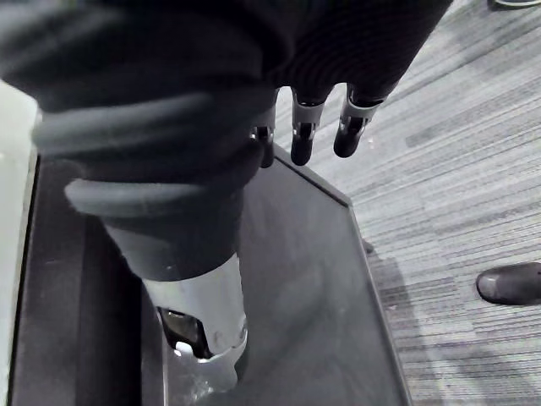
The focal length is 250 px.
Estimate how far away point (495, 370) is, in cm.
45.3
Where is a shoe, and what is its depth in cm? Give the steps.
Pixel: (507, 283)
Endpoints: (508, 265), (508, 304)
Size in pixels = 304 - 265 = 39 px
True size ~ 7.2 cm
Depth = focal length * true size / size in pixels = 250 * 7.2 / 39 = 46.2 cm
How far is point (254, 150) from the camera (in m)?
0.06
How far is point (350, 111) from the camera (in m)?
0.14
